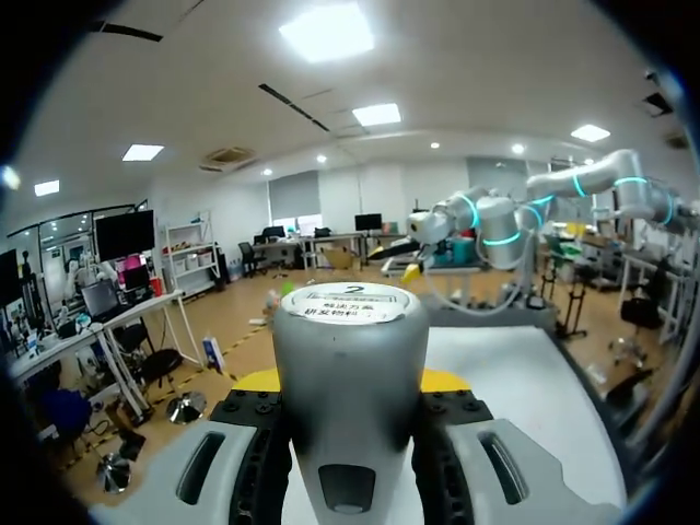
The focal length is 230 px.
The picture puts the probe located at (x=350, y=361) at a depth of 6 centimetres.
The point at (x=398, y=177) is more remote from the camera than the point at (x=319, y=421) by 480 centimetres.
Along the camera's viewing axis, the point at (x=205, y=249) is 414 centimetres out.
The distance from the camera to the point at (x=368, y=207) is 518 centimetres.
Relative to the camera, the point at (x=283, y=183) sits at a depth of 546 centimetres.
From the point at (x=319, y=421) to the probe located at (x=350, y=361) it is 3 centimetres.
The distance between the lens and the point at (x=439, y=197) is 474 centimetres.
